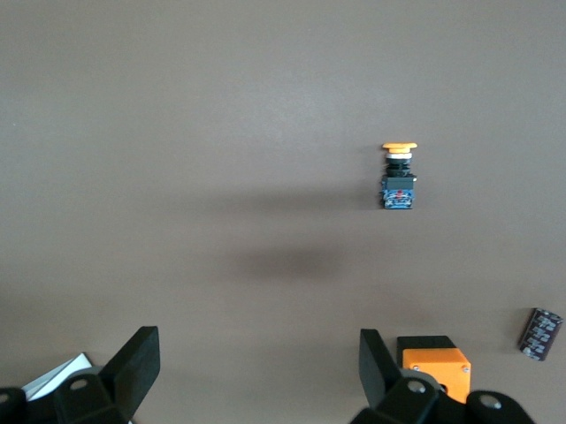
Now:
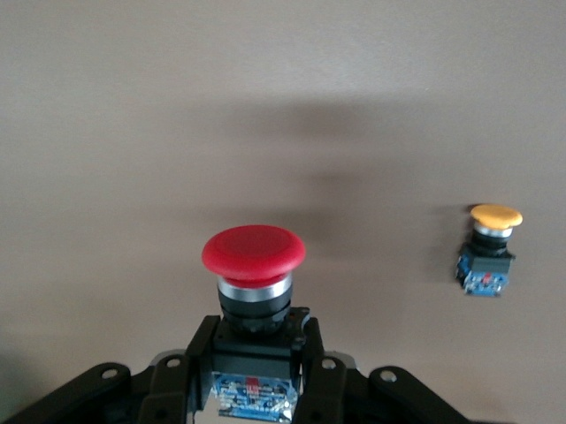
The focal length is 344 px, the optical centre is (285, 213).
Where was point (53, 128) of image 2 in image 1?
[69, 100]
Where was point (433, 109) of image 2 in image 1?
[348, 75]
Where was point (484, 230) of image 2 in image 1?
[392, 156]
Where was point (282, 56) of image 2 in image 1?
[241, 42]
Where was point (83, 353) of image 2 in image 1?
[76, 302]
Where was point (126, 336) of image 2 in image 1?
[116, 281]
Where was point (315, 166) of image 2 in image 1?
[268, 120]
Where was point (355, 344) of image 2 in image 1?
[309, 271]
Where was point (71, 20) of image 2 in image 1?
[90, 21]
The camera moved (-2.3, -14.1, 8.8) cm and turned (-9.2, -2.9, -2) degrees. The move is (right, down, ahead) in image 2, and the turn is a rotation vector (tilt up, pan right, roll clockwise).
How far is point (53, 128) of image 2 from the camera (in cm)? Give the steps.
Match in image 1: (69, 100)
Lens distortion: small
Without the rotation = (69, 100) rotated by (9.2, 2.9, 2) degrees = (84, 32)
Parallax in y = 32 − 128 = -96 px
Pixels from centre = 32 − 213 = -181 px
Depth = (focal length × move down − pixels from centre × move ahead) / parallax = (344 × (-14.1) − (-181) × 8.8) / (-96) = (-4850.4 − (-1592.8)) / (-96) = -3257.6 / (-96) = 33.9 cm
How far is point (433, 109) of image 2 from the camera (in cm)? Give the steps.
Match in image 1: (348, 75)
Lens distortion: small
Without the rotation = (348, 75) rotated by (9.2, 2.9, 2) degrees = (379, 7)
Parallax in y = 7 − 109 = -102 px
Pixels from centre = 7 − 213 = -206 px
Depth = (focal length × move down − pixels from centre × move ahead) / parallax = (344 × (-14.1) − (-206) × 8.8) / (-102) = (-4850.4 − (-1812.8)) / (-102) = -3037.6 / (-102) = 29.8 cm
